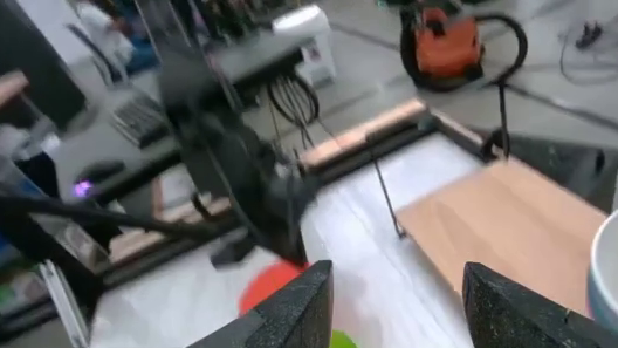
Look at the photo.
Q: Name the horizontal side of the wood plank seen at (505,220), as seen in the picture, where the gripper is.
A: left
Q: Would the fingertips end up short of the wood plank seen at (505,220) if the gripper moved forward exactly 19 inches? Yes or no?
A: no
